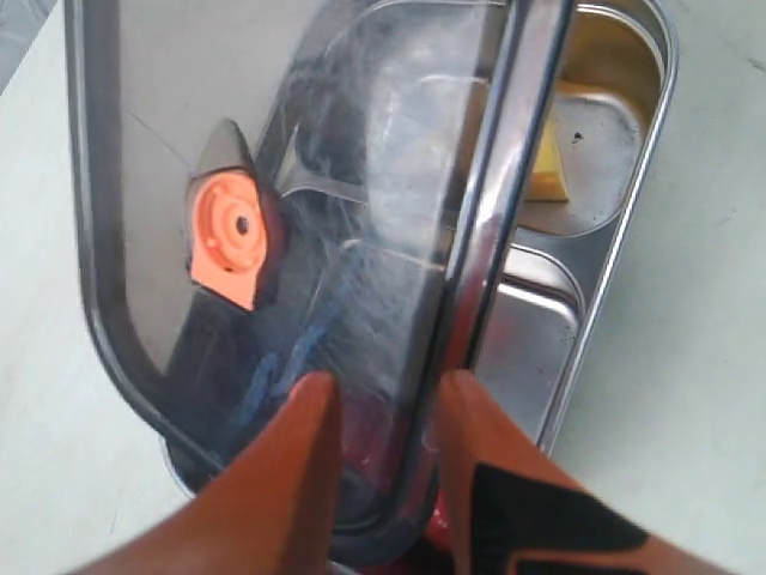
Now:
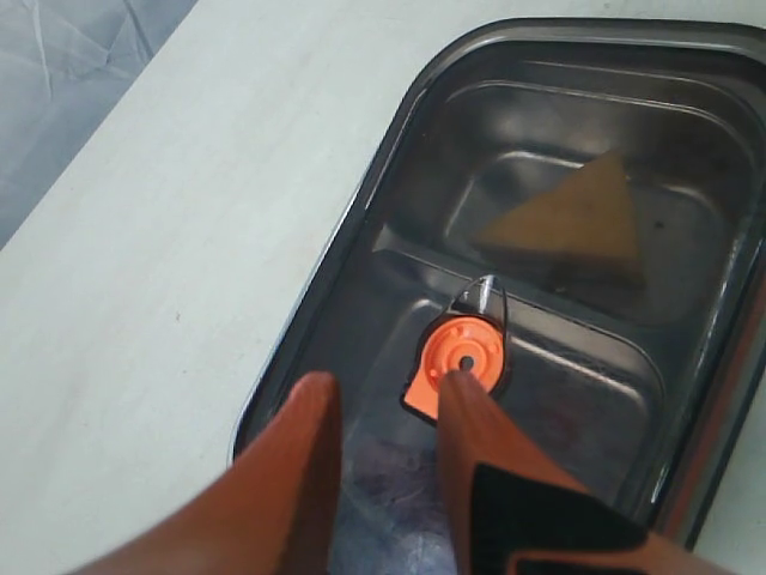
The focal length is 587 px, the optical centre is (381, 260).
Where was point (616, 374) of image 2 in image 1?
[541, 290]
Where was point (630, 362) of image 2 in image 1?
[552, 277]
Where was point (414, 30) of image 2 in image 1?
out of view
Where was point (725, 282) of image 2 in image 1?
[638, 182]
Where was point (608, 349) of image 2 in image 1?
[532, 266]
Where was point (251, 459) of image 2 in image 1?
on the gripper
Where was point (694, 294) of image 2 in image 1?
[612, 202]
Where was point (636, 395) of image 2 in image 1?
[559, 309]
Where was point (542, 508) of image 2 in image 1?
on the gripper
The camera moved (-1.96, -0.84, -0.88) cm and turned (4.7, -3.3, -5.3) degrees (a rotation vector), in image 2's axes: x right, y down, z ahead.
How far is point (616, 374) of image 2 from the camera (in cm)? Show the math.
Same point in image 1: (541, 290)
Lens distortion: small
Corrected for the turn = (541, 290) rotated by (-4.7, 3.3, 5.3) degrees = (574, 356)
Disparity in x = 574 - 616 = -42 px
Pixels from centre = 574 - 381 = 193 px
Depth = (focal length * move right - pixels from centre * move ahead) / disparity = (587 * (-1.96) - 193 * (-0.88)) / (-42) = (-1150.52 - (-169.84)) / (-42) = -980.68 / (-42) = 23.3 cm
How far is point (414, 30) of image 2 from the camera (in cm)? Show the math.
Same point in image 1: out of view, so can't triangulate
Depth ~ 36.8 cm
